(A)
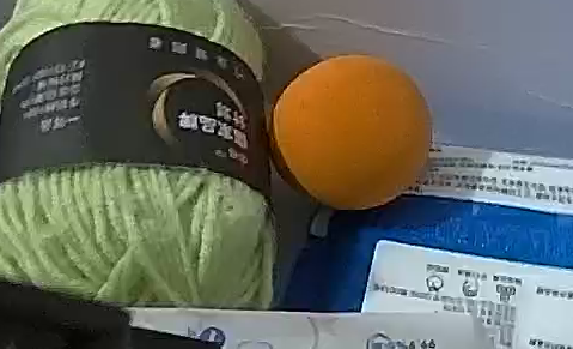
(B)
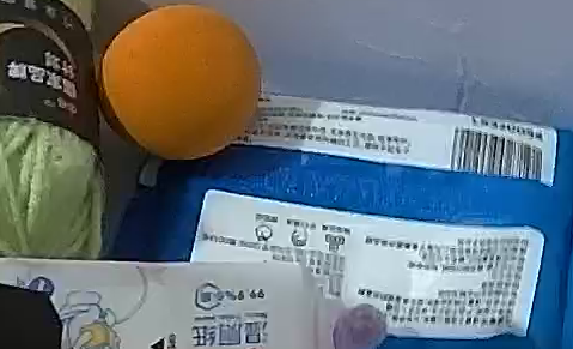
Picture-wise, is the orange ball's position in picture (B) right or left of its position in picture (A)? left
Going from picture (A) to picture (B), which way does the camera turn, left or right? right
